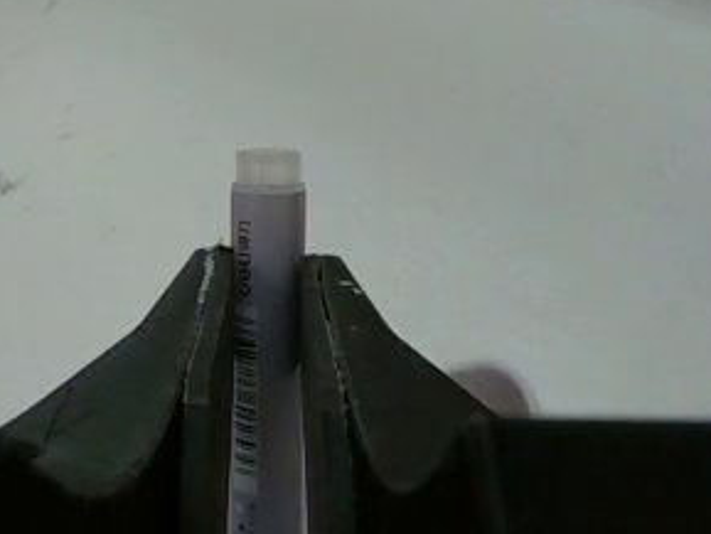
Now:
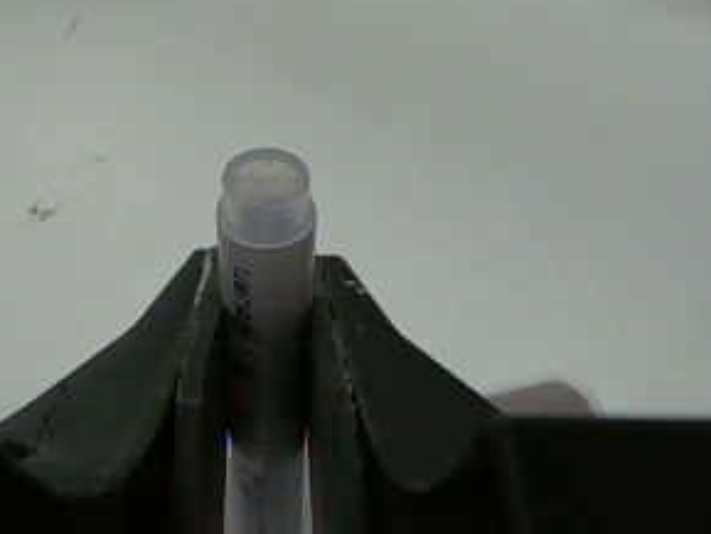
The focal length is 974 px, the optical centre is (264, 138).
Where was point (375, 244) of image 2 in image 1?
[342, 235]
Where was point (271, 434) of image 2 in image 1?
moved
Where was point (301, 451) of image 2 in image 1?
moved
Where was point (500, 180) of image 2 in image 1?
[476, 176]
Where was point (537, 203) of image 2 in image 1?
[512, 200]
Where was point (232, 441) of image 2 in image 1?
moved
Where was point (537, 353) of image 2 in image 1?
[501, 353]
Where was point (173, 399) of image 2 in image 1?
on the gripper
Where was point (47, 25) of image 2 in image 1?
[29, 0]
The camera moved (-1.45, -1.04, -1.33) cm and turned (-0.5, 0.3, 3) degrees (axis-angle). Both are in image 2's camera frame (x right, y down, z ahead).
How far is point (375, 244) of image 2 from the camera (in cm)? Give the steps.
Same point in image 1: (342, 235)
Lens distortion: small
Without the rotation = (342, 235) rotated by (0.5, -0.3, -3) degrees = (342, 222)
Disparity in x = 342 - 375 = -33 px
Pixels from centre = 342 - 264 = 78 px
Depth = (focal length * move right - pixels from centre * move ahead) / disparity = (974 * (-1.45) - 78 * (-1.33)) / (-33) = (-1412.3 - (-103.74)) / (-33) = -1308.56 / (-33) = 39.7 cm
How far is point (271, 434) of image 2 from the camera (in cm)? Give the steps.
Same point in image 1: it moved, so can't triangulate
Depth by eye: about 13.4 cm
